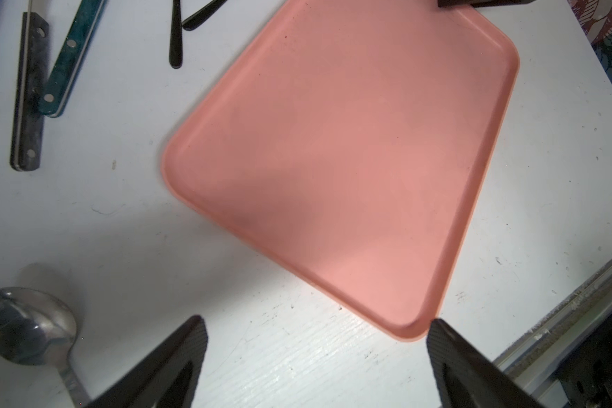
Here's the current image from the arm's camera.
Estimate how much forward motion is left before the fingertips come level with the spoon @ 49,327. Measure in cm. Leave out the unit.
3.6
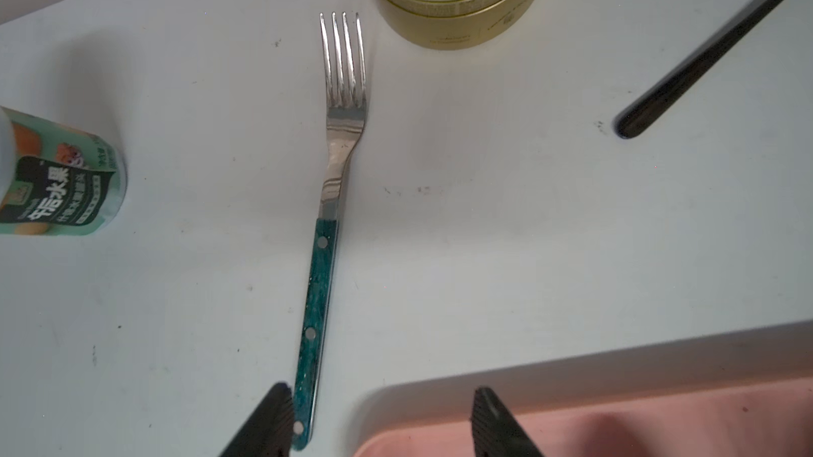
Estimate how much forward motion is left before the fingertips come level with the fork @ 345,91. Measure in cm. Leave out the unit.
14.5
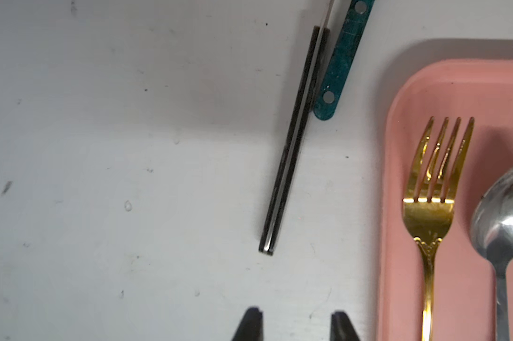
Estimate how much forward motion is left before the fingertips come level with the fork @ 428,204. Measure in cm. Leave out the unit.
7.4
